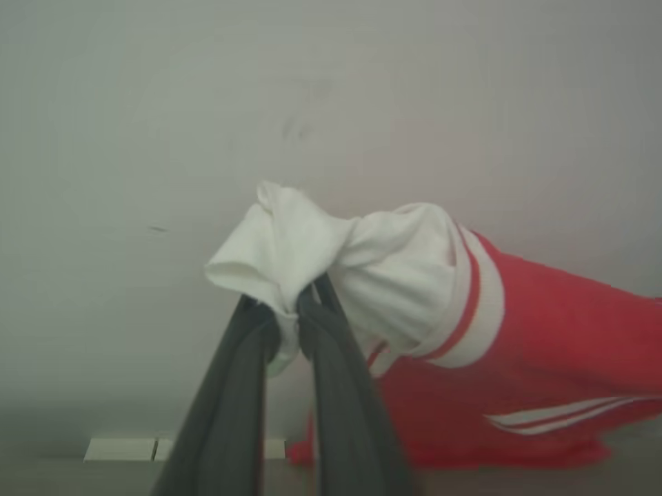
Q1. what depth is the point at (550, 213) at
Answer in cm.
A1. That's 30.9 cm.

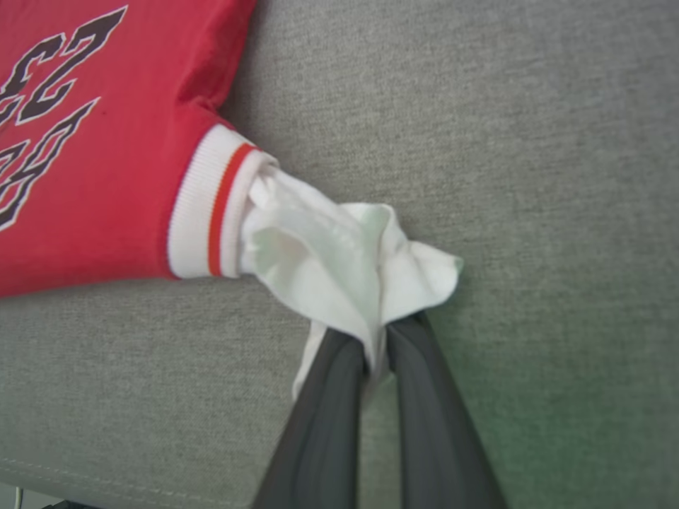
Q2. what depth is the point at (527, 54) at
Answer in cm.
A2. That's 11.0 cm.

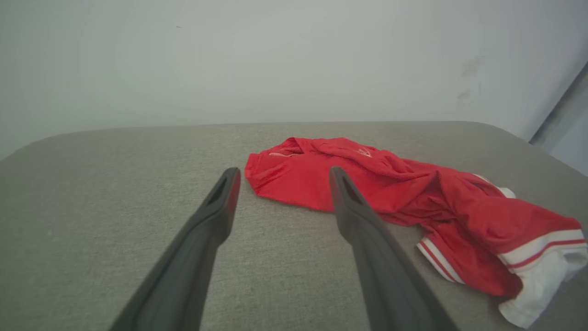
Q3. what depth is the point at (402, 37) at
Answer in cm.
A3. That's 59.4 cm.

